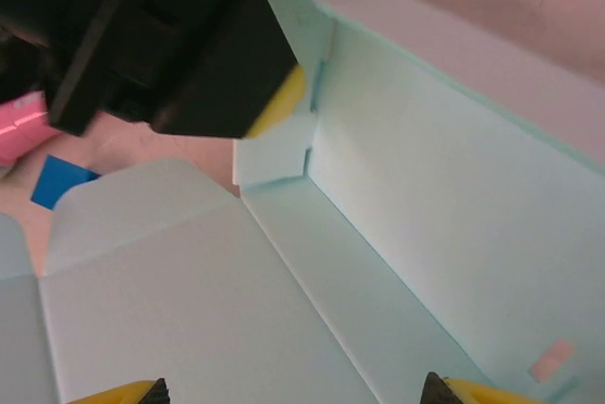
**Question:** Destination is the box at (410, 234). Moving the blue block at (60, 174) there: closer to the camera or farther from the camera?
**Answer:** closer

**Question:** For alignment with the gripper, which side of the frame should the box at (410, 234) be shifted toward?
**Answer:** left

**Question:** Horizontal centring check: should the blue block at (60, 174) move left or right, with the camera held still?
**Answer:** right

